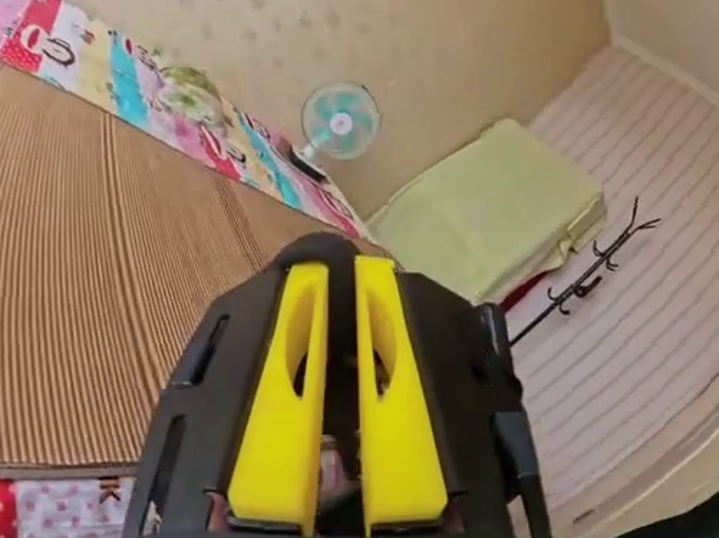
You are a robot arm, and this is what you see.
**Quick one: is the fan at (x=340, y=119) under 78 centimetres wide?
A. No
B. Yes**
B. Yes

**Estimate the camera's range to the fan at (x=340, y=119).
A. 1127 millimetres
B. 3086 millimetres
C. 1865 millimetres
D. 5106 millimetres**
C. 1865 millimetres

